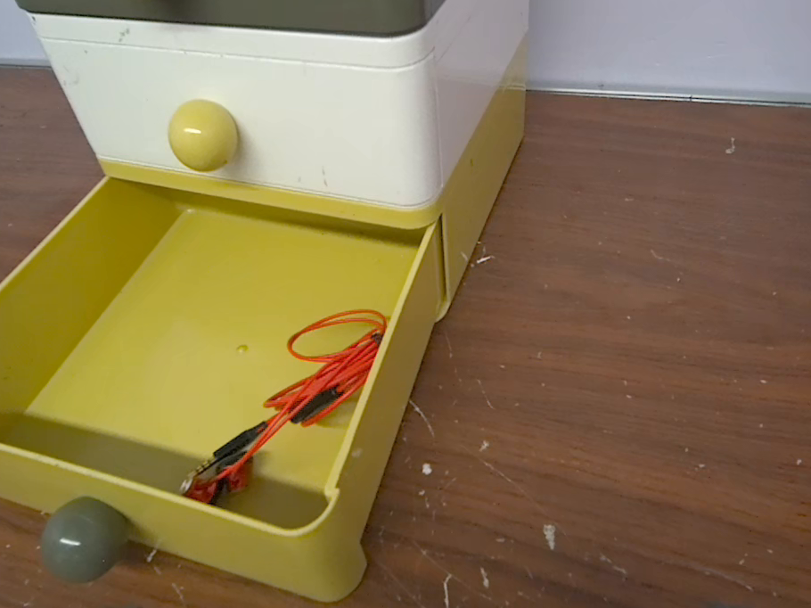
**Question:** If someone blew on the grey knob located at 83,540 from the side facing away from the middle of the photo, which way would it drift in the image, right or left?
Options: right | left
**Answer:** right

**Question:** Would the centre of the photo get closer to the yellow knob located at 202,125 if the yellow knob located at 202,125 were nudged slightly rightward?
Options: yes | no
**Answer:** yes

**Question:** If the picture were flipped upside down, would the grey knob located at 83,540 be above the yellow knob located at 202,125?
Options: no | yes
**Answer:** yes

